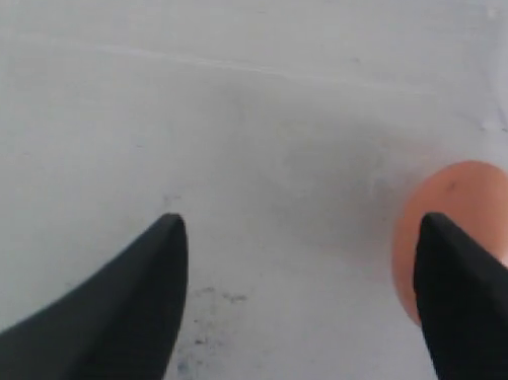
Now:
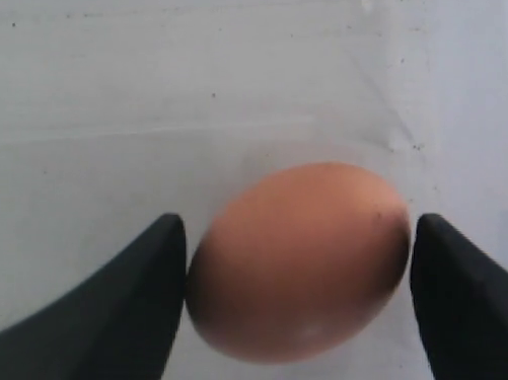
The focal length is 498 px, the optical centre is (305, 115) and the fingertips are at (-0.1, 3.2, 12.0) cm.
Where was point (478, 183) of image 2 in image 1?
out of view
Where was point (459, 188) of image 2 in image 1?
out of view
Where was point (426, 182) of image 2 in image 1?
[507, 158]
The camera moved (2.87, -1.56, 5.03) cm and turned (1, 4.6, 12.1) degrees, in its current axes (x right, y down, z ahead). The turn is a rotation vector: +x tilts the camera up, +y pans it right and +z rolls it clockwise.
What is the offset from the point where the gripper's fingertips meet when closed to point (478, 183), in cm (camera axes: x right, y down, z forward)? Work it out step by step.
Match in image 1: out of view, so can't triangulate
Depth by eye ≈ 15.0 cm
Right of the camera = (x − centre x) × depth / focal length = (478 − 305) × 15.0 / 498 = 5.2 cm
Down from the camera = (y − centre y) × depth / focal length = (183 − 115) × 15.0 / 498 = 2.0 cm
Offset = (right, down, depth) − fingertips = (5.2, 2.0, 15.0) − (-0.1, 3.2, 12.0) = (5.3, -1.2, 3.0) cm
Between the fingers? no
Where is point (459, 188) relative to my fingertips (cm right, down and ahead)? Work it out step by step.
Match in image 1: out of view, so can't triangulate
Depth by eye ≈ 15.0 cm
Right of the camera = (x − centre x) × depth / focal length = (459 − 305) × 15.0 / 498 = 4.6 cm
Down from the camera = (y − centre y) × depth / focal length = (188 − 115) × 15.0 / 498 = 2.2 cm
Offset = (right, down, depth) − fingertips = (4.6, 2.2, 15.0) − (-0.1, 3.2, 12.0) = (4.7, -1.0, 3.0) cm
Between the fingers? no
